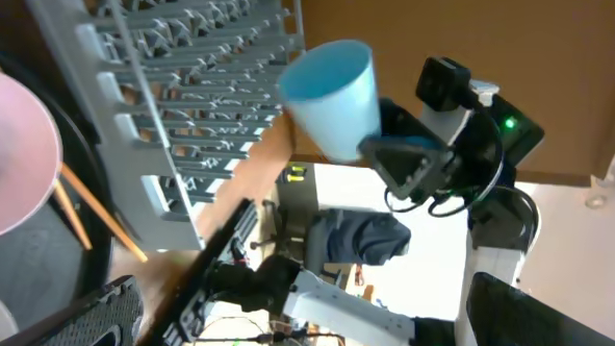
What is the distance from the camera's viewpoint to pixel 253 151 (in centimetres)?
74.7

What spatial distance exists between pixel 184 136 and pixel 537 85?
29.39 inches

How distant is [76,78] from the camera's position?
306 millimetres

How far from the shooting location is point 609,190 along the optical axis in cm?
222.2

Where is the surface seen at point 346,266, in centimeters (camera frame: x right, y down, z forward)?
(37.0, 89.7, 325.5)

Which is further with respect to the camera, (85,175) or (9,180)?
(85,175)

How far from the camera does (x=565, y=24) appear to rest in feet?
2.202

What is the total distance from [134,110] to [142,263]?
0.224 m

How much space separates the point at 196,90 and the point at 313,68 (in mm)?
270

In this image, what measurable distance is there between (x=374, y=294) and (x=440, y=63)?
346.9 centimetres

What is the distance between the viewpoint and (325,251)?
10.153 feet

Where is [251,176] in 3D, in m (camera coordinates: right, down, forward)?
(-0.124, 0.008, 0.745)

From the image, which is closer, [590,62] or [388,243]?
[590,62]

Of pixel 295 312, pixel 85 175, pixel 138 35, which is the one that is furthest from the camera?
pixel 295 312

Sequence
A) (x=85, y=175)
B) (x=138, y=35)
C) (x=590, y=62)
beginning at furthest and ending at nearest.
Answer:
(x=590, y=62), (x=138, y=35), (x=85, y=175)

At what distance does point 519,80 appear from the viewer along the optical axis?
748 millimetres

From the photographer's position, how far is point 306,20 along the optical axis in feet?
2.719

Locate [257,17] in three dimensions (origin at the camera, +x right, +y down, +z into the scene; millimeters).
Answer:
(-90, -280, 605)

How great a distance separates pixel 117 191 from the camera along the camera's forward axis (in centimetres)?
37.5

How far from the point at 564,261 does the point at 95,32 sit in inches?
118.27

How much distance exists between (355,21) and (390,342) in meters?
0.677

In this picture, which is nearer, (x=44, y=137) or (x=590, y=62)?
(x=44, y=137)

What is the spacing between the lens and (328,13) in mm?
805
